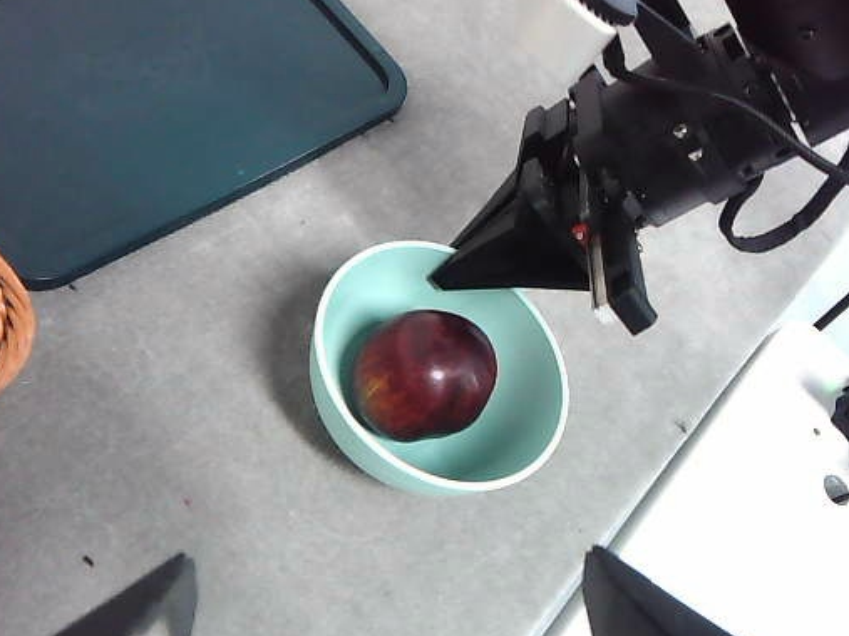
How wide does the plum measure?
2.5in.

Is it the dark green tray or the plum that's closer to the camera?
The plum.

